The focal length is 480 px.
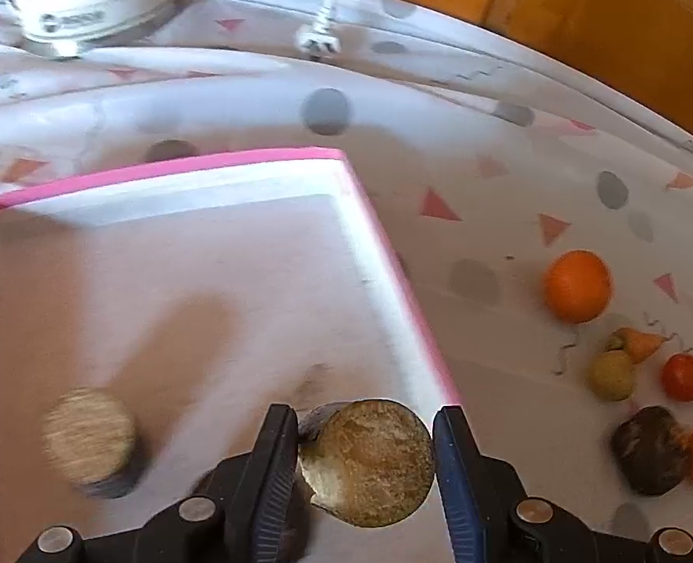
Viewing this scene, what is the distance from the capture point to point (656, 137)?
1.238 feet

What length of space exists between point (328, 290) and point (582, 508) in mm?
159

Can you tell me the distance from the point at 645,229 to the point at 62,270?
0.388 metres

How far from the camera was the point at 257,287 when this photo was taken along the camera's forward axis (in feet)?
0.705

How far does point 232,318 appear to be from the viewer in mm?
204

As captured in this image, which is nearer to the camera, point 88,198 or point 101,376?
point 101,376

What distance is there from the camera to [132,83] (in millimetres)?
269

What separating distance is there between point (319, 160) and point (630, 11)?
0.352m

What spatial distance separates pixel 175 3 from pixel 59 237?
0.911ft

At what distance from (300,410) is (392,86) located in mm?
214

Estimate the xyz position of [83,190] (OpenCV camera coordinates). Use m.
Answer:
(-0.127, -0.044, 0.204)

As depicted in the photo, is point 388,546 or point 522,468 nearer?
point 388,546

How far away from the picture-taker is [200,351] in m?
0.193

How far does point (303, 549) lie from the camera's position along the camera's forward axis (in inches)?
6.07

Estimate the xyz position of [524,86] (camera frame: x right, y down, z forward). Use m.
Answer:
(0.152, -0.169, 0.369)

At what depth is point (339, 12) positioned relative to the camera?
0.389 m

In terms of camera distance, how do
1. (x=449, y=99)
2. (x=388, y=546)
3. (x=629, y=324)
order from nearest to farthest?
(x=388, y=546) → (x=629, y=324) → (x=449, y=99)

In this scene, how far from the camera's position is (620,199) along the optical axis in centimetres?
32.4

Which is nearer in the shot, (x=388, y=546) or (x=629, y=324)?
(x=388, y=546)

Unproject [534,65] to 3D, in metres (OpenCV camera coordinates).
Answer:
(0.172, -0.201, 0.387)

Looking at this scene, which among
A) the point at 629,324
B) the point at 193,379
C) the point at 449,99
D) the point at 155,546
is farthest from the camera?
the point at 449,99

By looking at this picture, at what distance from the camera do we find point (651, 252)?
0.308 meters

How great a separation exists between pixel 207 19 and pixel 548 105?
11.96 inches
